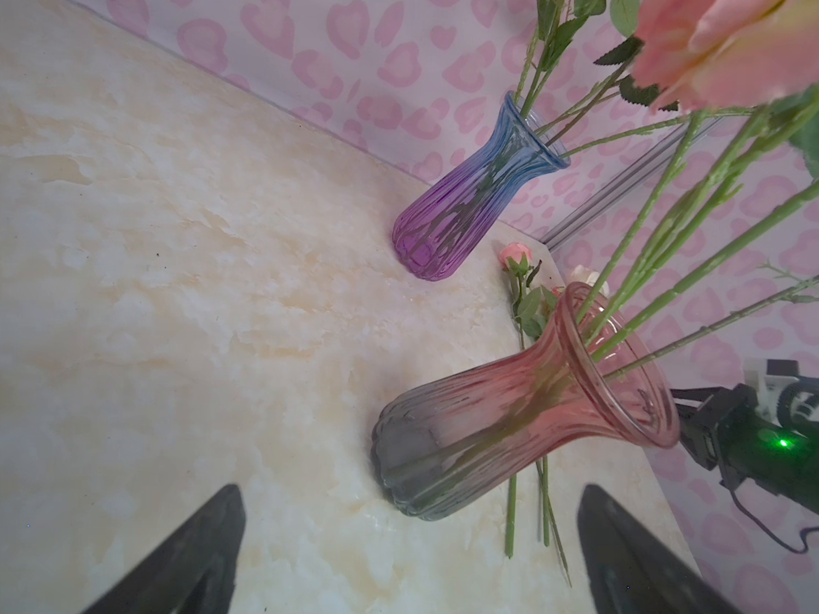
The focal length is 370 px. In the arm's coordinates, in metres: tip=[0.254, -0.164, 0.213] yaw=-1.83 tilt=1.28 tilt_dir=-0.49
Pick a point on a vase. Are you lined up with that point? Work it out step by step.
Vase: pixel (438, 231)
Going straight down, the gripper lands at: (191, 592)
Error right in the image: about 0.149 m
Error up in the image: about 0.342 m
Image right, in the arm's axes = (cos(yaw), sin(yaw)) = (cos(-1.83), sin(-1.83)) = (-0.256, -0.967)
Image up, in the arm's axes = (-sin(yaw), cos(yaw)) = (0.967, -0.256)
Move = error right * image right + error up * image up = 0.149 * (-0.256, -0.967) + 0.342 * (0.967, -0.256) = (0.293, -0.232) m
Goal = tip + move = (0.254, -0.164) + (0.293, -0.232) = (0.547, -0.396) m
Distance to move = sqrt(0.293^2 + (-0.232)^2) = 0.374 m
Lined up (within 0.02 m)? 0.374 >= 0.02, so no
